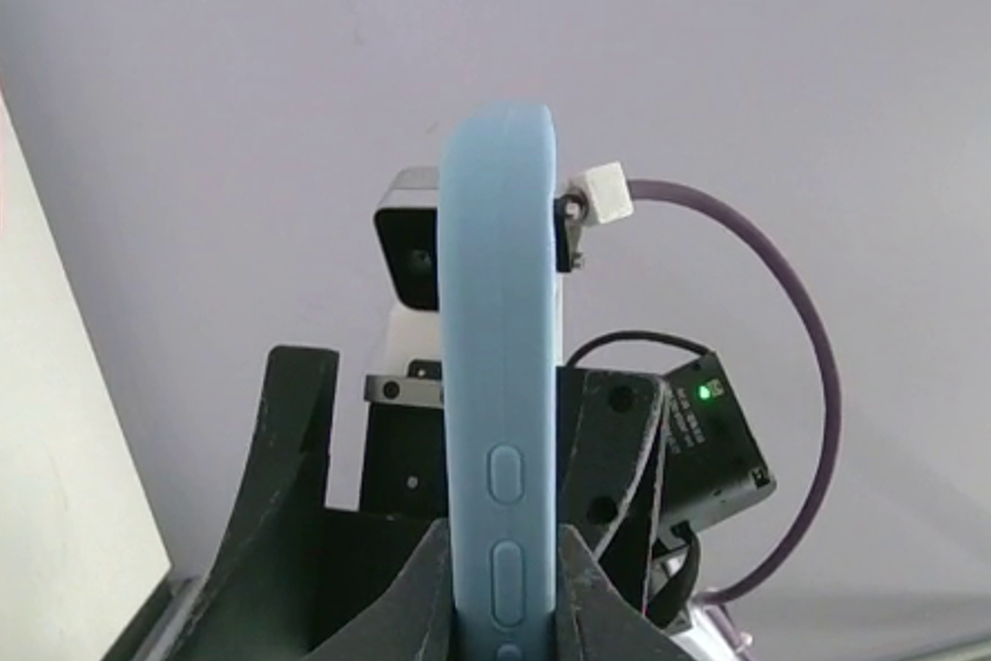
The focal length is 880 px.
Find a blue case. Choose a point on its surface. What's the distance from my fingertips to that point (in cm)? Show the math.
Where the fingertips would meet: at (507, 537), depth ≈ 14.9 cm
Blue case: at (507, 333), depth ≈ 8.5 cm
Forward = object depth - fingertip depth = 8.5 - 14.9 = -6.4 cm
Right of the fingertips ≈ 0.1 cm
Down from the fingertips ≈ -2.7 cm
Distance = √(forward² + right² + down²) = √((-6.4)² + 0.1² + (-2.7)²) = 6.9 cm
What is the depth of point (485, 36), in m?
0.751
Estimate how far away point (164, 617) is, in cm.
75.6
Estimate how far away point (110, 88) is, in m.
0.739
